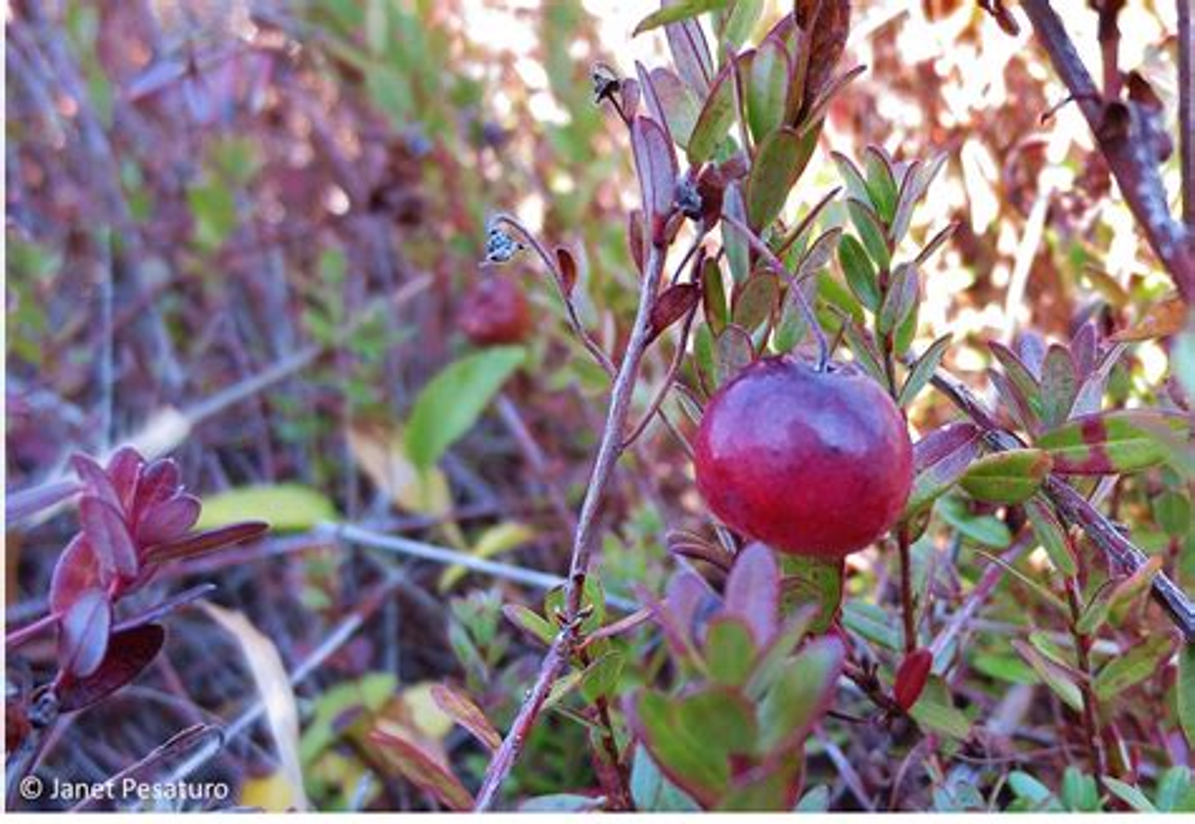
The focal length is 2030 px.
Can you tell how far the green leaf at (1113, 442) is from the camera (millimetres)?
161 millimetres
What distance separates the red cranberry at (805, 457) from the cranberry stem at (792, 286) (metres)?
0.013 metres
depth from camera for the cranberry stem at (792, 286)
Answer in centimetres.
14.7 centimetres
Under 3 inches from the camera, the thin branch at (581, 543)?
no
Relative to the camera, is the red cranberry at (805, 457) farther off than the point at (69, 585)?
no
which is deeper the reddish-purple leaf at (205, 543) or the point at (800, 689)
the reddish-purple leaf at (205, 543)
